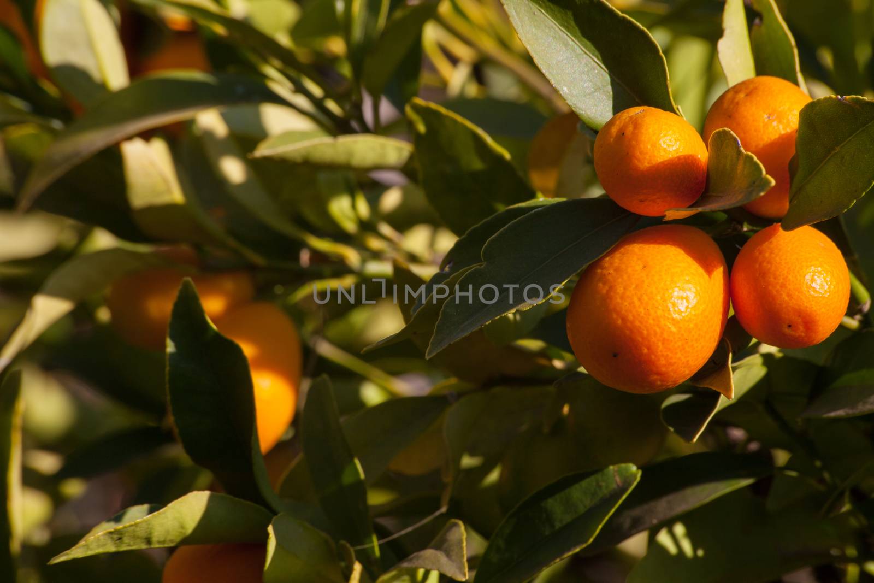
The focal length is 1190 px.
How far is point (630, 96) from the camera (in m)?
0.250
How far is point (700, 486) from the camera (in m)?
0.286
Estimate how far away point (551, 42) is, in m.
0.245
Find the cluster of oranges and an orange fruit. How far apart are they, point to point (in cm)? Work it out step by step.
Cluster of oranges: at (685, 266), depth: about 22.7 cm
Orange fruit: at (649, 308), depth: about 22.3 cm
Difference in the image plane: about 1.1 cm
Depth difference = 22.7 - 22.3 = 0.4 cm
Straight-line distance = sqrt(difference in the image plane^2 + depth difference^2) = sqrt(1.1^2 + 0.4^2) = 1.2 cm
